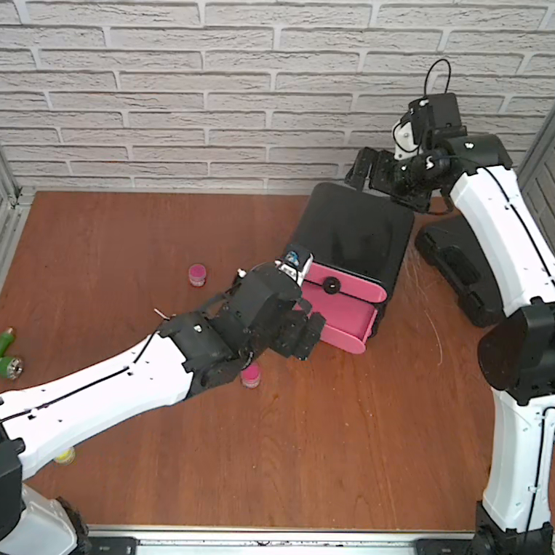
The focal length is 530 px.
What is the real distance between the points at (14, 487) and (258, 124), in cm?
86.8
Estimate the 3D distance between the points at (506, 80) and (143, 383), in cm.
94.2
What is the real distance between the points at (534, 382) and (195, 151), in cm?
80.8
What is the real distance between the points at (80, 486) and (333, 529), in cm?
39.8
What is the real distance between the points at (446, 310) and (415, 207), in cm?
30.8
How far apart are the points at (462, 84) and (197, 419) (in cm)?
82.0
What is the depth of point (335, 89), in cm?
106.1
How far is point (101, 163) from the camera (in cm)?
121.6
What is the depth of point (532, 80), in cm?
104.2
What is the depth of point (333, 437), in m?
0.87
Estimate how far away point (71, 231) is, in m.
1.16
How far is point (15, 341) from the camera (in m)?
0.99
